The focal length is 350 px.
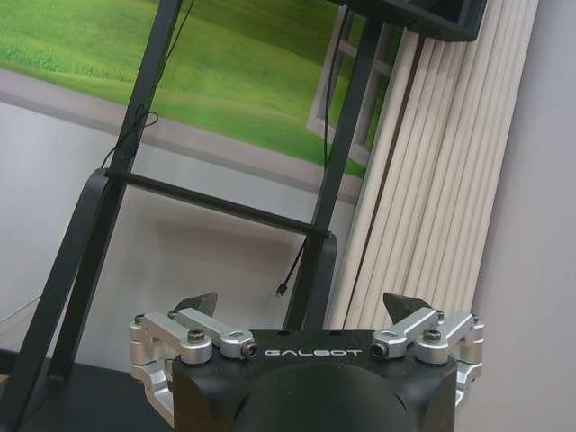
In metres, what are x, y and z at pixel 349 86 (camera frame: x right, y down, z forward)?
(0.179, -0.362, 0.968)

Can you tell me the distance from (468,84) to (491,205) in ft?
1.132

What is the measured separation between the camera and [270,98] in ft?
3.406

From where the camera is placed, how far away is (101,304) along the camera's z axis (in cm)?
96.7

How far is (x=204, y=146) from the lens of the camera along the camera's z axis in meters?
1.011

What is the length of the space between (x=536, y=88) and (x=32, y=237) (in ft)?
4.730

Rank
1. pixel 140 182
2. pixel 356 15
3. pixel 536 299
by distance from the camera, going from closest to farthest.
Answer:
1. pixel 140 182
2. pixel 536 299
3. pixel 356 15

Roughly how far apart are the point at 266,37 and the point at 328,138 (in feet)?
1.140

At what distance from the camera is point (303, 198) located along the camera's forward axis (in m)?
1.054

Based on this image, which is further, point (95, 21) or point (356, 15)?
point (356, 15)

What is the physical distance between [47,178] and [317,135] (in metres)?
0.761

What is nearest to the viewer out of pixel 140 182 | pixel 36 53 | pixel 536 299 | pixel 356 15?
pixel 140 182

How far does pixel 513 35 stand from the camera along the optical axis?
990mm

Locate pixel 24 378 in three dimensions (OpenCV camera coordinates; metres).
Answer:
(-0.472, 0.291, 0.639)

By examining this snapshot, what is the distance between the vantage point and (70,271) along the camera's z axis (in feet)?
2.250

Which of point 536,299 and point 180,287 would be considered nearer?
point 536,299

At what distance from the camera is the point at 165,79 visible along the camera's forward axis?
99.5 centimetres

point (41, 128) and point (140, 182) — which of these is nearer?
point (140, 182)

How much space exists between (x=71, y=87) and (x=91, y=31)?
0.541ft

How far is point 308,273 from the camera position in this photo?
90.8 centimetres

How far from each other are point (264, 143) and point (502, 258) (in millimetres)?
731

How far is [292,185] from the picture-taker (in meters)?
1.049

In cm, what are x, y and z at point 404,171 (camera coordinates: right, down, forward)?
(32.3, -12.7, 95.1)
